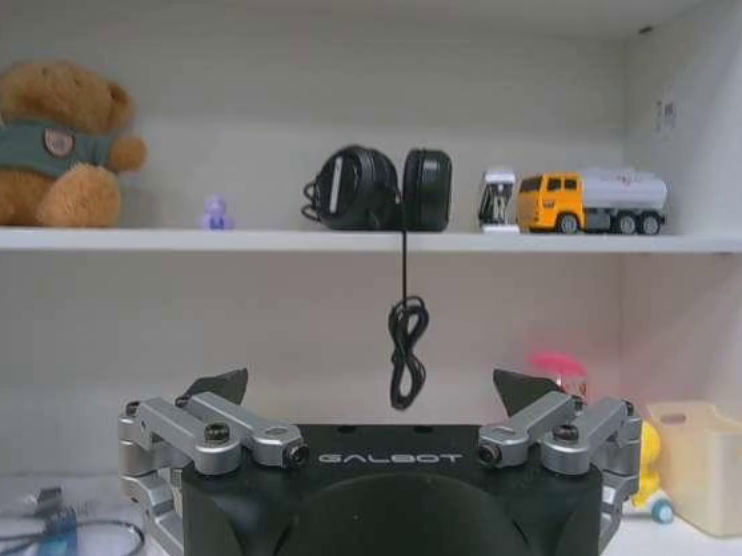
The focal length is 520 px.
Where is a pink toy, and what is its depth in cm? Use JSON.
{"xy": [558, 366], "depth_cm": 77.1}
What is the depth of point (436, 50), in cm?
78.5
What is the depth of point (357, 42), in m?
0.761
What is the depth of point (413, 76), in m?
0.781
